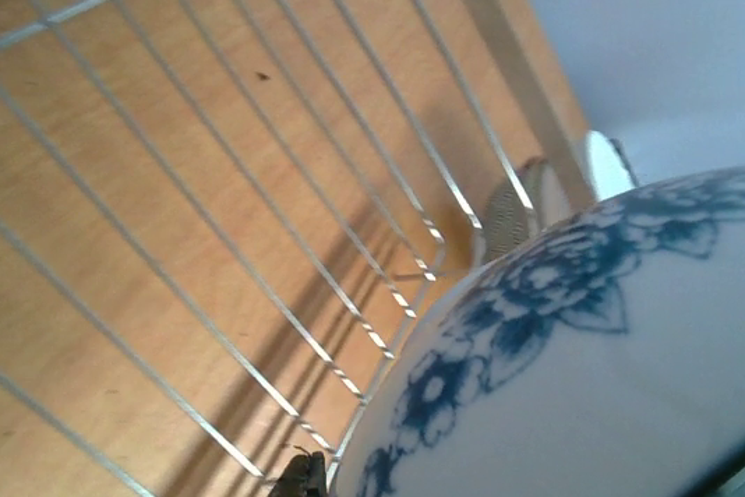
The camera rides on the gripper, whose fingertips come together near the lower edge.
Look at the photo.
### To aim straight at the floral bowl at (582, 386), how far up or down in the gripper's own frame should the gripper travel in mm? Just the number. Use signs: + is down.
-39

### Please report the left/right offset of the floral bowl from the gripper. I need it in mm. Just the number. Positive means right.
+24

